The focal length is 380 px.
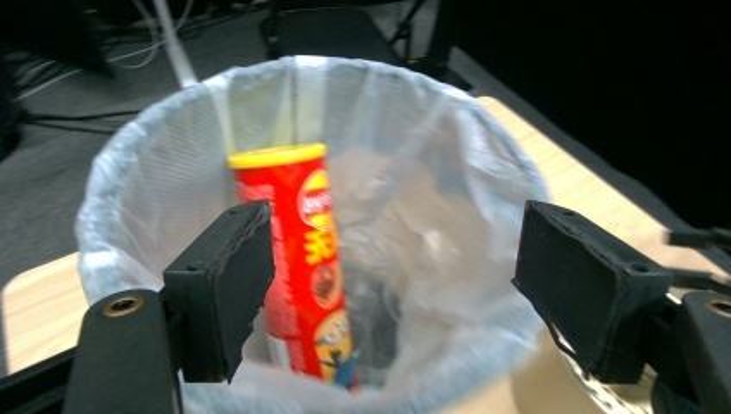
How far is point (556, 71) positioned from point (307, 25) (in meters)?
1.06

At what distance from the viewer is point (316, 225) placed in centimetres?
25.9

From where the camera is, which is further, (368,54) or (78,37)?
(78,37)

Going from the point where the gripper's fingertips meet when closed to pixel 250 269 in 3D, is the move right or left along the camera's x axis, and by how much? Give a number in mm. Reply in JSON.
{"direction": "left", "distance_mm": 36}

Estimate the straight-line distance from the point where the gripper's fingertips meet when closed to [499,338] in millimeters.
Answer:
82

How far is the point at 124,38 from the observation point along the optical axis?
1.78 m

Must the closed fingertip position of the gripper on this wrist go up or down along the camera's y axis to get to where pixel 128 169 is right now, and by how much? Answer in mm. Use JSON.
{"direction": "up", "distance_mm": 27}

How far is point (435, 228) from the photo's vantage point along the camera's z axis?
295mm

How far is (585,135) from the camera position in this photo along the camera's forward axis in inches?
62.12

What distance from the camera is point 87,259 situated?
164 mm

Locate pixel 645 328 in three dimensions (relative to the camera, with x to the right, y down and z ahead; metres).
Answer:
(0.052, 0.023, 0.069)

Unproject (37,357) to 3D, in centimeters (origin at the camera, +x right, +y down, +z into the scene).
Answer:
(-32.9, 15.1, 37.2)

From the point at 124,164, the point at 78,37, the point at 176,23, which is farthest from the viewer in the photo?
the point at 176,23

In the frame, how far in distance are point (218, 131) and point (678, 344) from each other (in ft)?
0.84

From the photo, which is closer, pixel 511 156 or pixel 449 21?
pixel 511 156

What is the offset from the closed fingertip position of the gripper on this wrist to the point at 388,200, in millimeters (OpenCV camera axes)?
(10, -13, 209)

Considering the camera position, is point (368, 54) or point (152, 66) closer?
point (368, 54)

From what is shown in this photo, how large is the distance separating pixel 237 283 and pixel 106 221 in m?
0.14

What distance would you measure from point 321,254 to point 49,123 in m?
1.65

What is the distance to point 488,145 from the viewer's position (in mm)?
245

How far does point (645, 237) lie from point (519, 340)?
20.68 inches

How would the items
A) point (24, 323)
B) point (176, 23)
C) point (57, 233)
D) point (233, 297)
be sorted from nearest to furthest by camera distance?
point (233, 297) < point (24, 323) < point (57, 233) < point (176, 23)

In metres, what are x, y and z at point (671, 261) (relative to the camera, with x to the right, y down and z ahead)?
(0.432, 0.076, 0.524)

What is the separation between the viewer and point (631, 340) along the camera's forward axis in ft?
0.23

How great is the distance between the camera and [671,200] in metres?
1.38

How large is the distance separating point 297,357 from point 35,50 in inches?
74.22

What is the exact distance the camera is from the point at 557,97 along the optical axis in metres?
1.62
